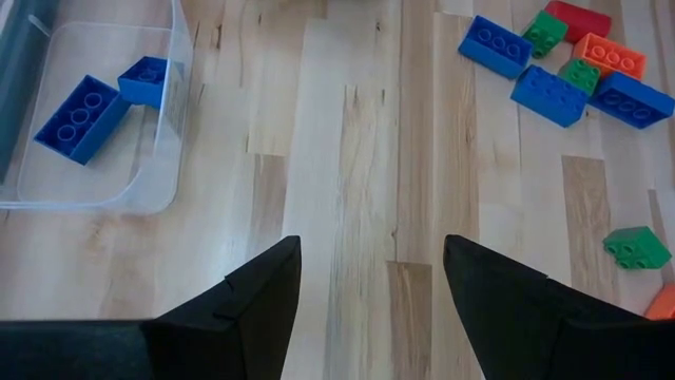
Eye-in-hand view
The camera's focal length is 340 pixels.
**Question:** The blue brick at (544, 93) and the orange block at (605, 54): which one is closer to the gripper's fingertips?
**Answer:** The blue brick.

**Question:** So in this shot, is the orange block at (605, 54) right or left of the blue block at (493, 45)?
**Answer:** Right.

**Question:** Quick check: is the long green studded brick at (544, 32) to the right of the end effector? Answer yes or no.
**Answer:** Yes.

